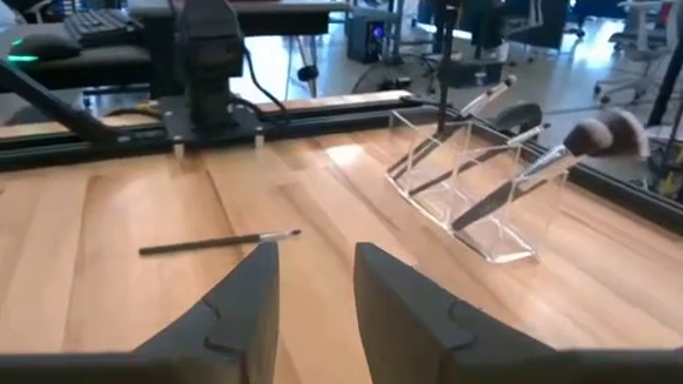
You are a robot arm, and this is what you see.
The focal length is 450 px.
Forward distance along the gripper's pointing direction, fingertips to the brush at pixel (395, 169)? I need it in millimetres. 411 mm
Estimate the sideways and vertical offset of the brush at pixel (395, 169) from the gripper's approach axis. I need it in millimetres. 130 mm to the right, then 114 mm down
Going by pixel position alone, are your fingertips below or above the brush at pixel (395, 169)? below
